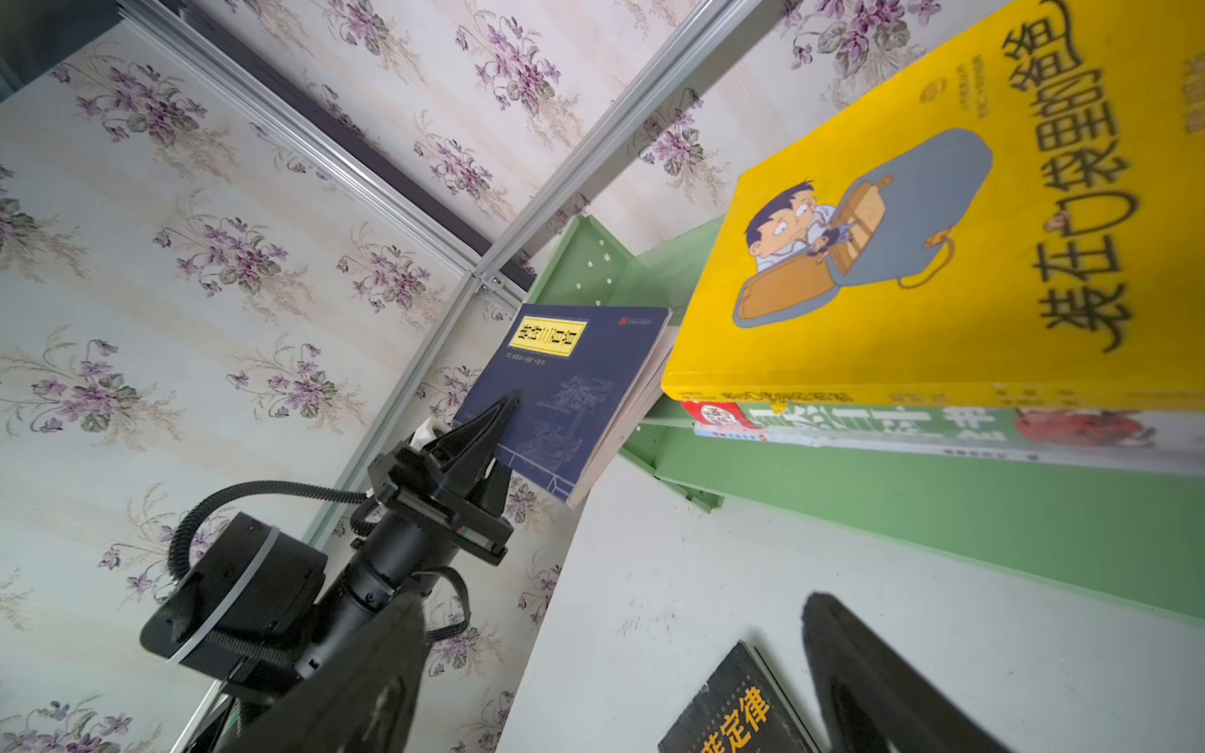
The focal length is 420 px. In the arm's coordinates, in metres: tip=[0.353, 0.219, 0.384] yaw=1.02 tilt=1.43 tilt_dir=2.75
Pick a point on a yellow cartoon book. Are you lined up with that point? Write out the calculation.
Yellow cartoon book: pixel (960, 252)
Going straight down, the gripper lands at: (769, 688)
Offset right in the image ≈ 0.107 m
Offset up in the image ≈ 0.087 m
Image right, in the arm's axes = (cos(yaw), sin(yaw)) = (cos(1.02), sin(1.02)) = (0.523, 0.852)
Image up, in the arm's axes = (-sin(yaw), cos(yaw)) = (-0.852, 0.523)
Move = offset right · image right + offset up · image up = 0.107 · (0.523, 0.852) + 0.087 · (-0.852, 0.523) = (-0.018, 0.137) m
Target = tip + move = (0.353, 0.219) + (-0.018, 0.137) = (0.335, 0.356) m
Length of the move = √((-0.018)² + 0.137²) = 0.138 m
Lined up (within 0.02 m)? 0.138 ≥ 0.02, so no
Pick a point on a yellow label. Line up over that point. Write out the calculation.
Yellow label: pixel (546, 336)
Going straight down, the gripper lands at: (769, 688)
Offset right in the image ≈ -0.109 m
Offset up in the image ≈ 0.251 m
Image right, in the arm's axes = (cos(yaw), sin(yaw)) = (cos(1.02), sin(1.02)) = (0.523, 0.852)
Image up, in the arm's axes = (-sin(yaw), cos(yaw)) = (-0.852, 0.523)
Move = offset right · image right + offset up · image up = -0.109 · (0.523, 0.852) + 0.251 · (-0.852, 0.523) = (-0.271, 0.038) m
Target = tip + move = (0.353, 0.219) + (-0.271, 0.038) = (0.082, 0.257) m
Length of the move = √((-0.271)² + 0.038²) = 0.274 m
Lined up before the move (within 0.02 m)? 0.274 ≥ 0.02, so no
